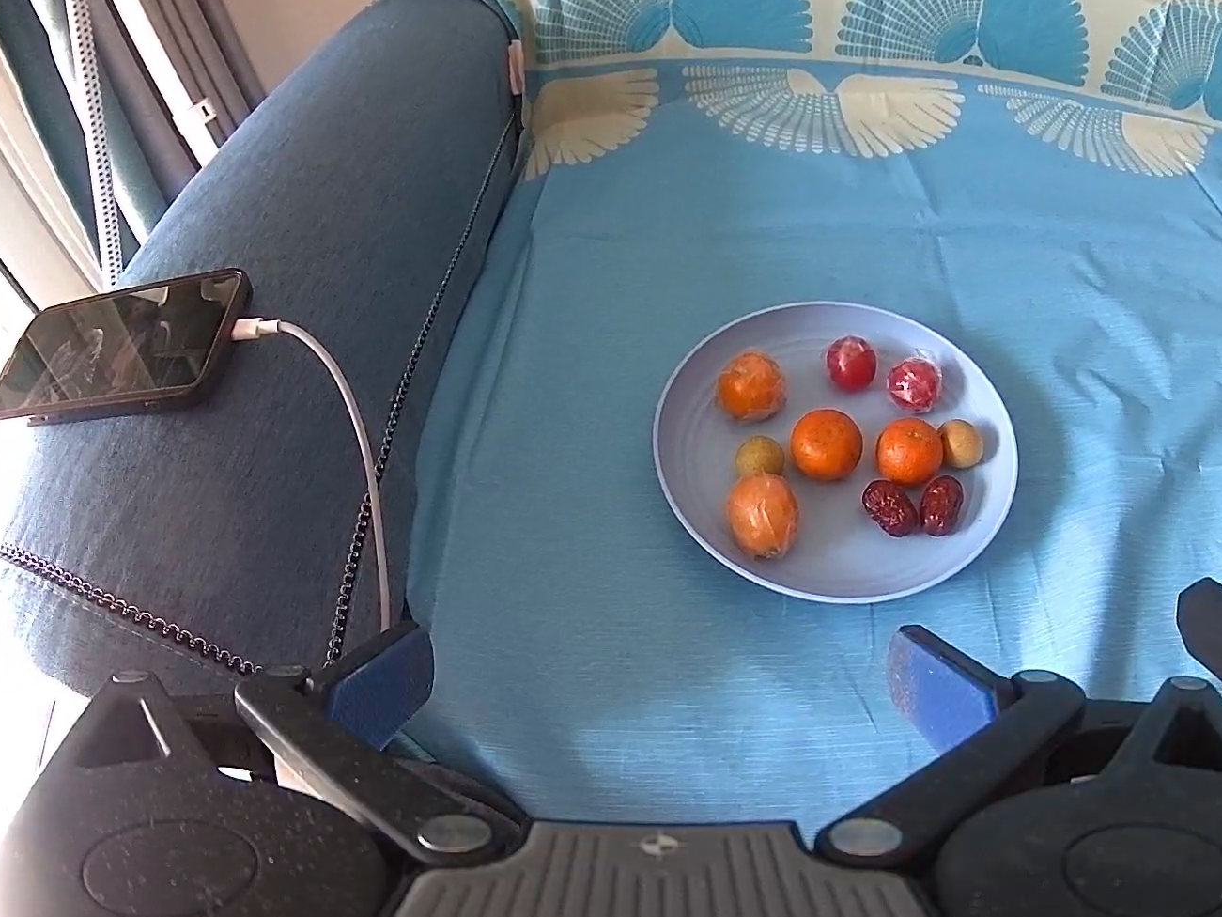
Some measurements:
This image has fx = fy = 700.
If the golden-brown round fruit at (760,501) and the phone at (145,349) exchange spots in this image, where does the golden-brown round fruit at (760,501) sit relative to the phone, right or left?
left
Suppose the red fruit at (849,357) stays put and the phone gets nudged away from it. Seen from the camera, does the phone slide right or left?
left
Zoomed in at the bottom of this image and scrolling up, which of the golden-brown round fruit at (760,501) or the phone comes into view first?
the golden-brown round fruit
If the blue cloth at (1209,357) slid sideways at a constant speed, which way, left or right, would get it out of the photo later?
left
